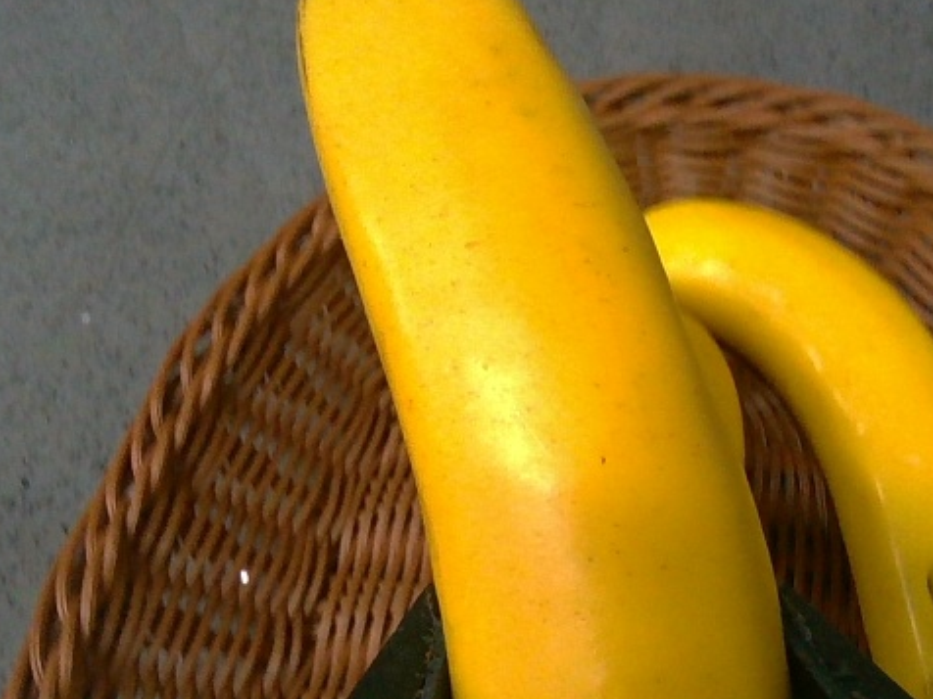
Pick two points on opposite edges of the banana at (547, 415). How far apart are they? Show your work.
Actual size ~ 3.2 cm
Edges: (408, 444), (702, 384)
Size in the image = sqrt((702 - 408)**2 + (444 - 384)**2) = 300 px
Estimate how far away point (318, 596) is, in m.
0.224
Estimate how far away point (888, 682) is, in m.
0.077
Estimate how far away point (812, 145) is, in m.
0.219
